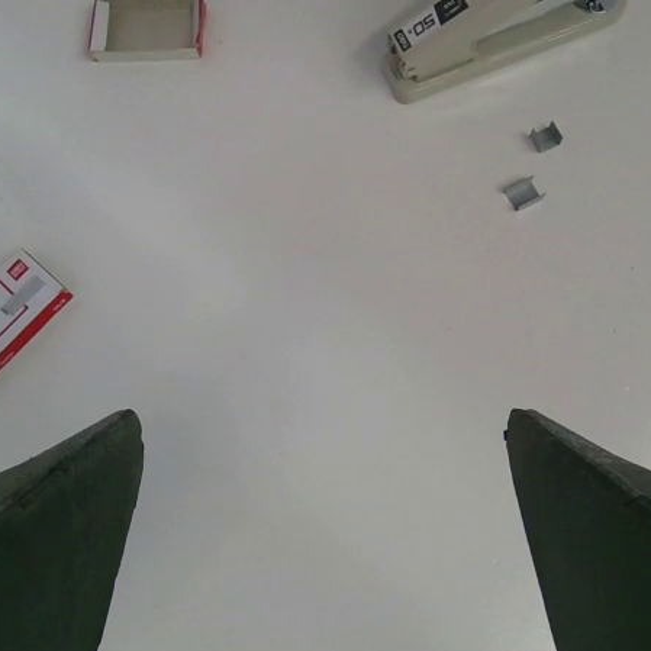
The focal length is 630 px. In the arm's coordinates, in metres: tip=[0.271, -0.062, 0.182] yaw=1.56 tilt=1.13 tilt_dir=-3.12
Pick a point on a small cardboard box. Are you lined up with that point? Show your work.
Small cardboard box: at (22, 296)
Where the gripper would land if lowered straight down: (351, 471)
Offset right in the image ~ -0.175 m
Offset up in the image ~ 0.094 m
Image right, in the arm's axes = (cos(yaw), sin(yaw)) = (cos(1.56), sin(1.56)) = (0.011, 1.000)
Image up, in the arm's axes = (-sin(yaw), cos(yaw)) = (-1.000, 0.011)
Move = offset right * image right + offset up * image up = -0.175 * (0.011, 1.000) + 0.094 * (-1.000, 0.011) = (-0.096, -0.174) m
New position = tip + move = (0.271, -0.062) + (-0.096, -0.174) = (0.175, -0.236) m
Distance to move = sqrt((-0.096)**2 + (-0.174)**2) = 0.199 m
Lined up (within 0.02 m)? 0.199 >= 0.02, so no
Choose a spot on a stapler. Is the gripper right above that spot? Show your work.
Stapler: at (466, 36)
Where the gripper would land if lowered straight down: (351, 471)
Offset right in the image ~ 0.068 m
Offset up in the image ~ 0.232 m
Image right, in the arm's axes = (cos(yaw), sin(yaw)) = (cos(1.56), sin(1.56)) = (0.011, 1.000)
Image up, in the arm's axes = (-sin(yaw), cos(yaw)) = (-1.000, 0.011)
Move = offset right * image right + offset up * image up = 0.068 * (0.011, 1.000) + 0.232 * (-1.000, 0.011) = (-0.231, 0.071) m
New position = tip + move = (0.271, -0.062) + (-0.231, 0.071) = (0.040, 0.009) m
Distance to move = sqrt((-0.231)**2 + 0.071**2) = 0.242 m
Lined up (within 0.02 m)? 0.242 >= 0.02, so no
